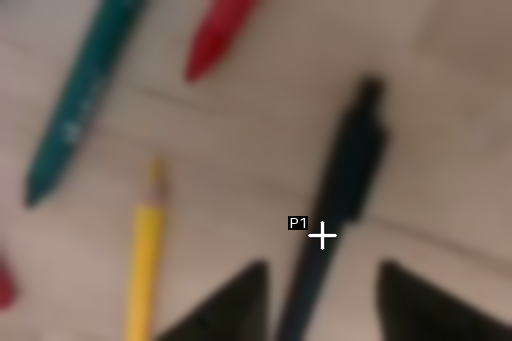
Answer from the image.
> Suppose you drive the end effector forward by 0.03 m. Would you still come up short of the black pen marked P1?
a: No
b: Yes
a
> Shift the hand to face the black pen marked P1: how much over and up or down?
0.000 m left; 0.005 m up
